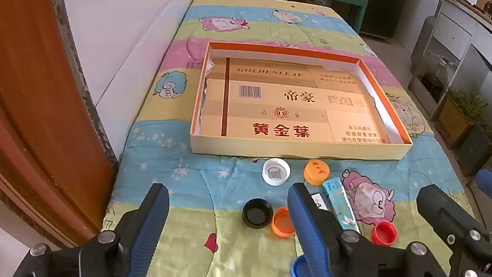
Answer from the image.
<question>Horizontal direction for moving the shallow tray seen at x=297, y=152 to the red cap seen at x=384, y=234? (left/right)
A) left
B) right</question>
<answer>B</answer>
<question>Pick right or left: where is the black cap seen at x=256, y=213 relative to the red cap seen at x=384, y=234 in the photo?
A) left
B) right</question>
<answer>A</answer>
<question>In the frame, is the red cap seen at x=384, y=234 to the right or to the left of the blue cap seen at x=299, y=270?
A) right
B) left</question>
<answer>A</answer>
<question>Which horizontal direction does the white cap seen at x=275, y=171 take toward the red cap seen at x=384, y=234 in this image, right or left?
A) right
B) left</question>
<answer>A</answer>
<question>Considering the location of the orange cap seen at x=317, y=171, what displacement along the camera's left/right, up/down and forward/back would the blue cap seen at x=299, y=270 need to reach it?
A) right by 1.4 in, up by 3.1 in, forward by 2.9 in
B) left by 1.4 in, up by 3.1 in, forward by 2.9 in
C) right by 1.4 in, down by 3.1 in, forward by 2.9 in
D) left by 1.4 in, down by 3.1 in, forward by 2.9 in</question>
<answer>A</answer>
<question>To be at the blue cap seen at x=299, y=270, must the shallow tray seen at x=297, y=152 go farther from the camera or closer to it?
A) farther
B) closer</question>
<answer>B</answer>
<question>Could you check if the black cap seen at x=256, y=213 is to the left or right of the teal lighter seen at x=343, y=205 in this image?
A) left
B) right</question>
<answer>A</answer>
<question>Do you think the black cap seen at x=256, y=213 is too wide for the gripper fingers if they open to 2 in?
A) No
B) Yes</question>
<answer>A</answer>
